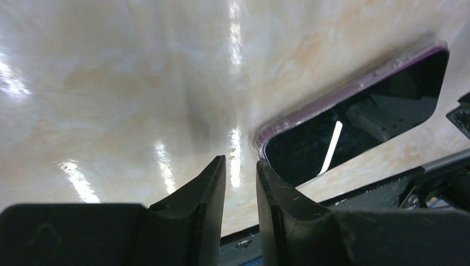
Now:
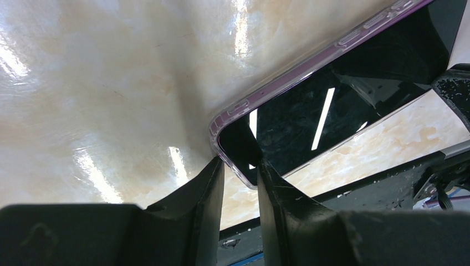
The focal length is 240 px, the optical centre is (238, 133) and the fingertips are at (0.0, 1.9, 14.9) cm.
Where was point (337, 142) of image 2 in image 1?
[348, 159]
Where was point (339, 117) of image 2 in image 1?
[352, 139]
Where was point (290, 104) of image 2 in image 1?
[319, 124]
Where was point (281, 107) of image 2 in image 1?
[312, 126]
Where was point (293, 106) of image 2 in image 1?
[321, 126]
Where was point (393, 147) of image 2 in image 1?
[382, 162]
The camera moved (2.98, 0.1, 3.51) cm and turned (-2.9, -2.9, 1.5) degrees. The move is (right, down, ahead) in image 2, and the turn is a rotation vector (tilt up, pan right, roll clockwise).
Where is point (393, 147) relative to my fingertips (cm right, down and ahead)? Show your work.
Same point in image 1: (382, 162)
Lens distortion: small
Without the rotation = (382, 162) rotated by (2.9, 2.9, -1.5) degrees = (399, 146)
Shift in x = 399 - 393 = 6 px, too small to triangulate
Depth by eye: about 22.6 cm
Right of the camera = (x - centre x) * depth / focal length = (393 - 238) * 22.6 / 240 = 14.6 cm
Down from the camera = (y - centre y) * depth / focal length = (147 - 133) * 22.6 / 240 = 1.3 cm
Offset = (right, down, depth) - fingertips = (14.6, 1.3, 22.6) - (0.0, 1.9, 14.9) = (14.6, -0.6, 7.7) cm
Would the fingertips close on that exact spot? no
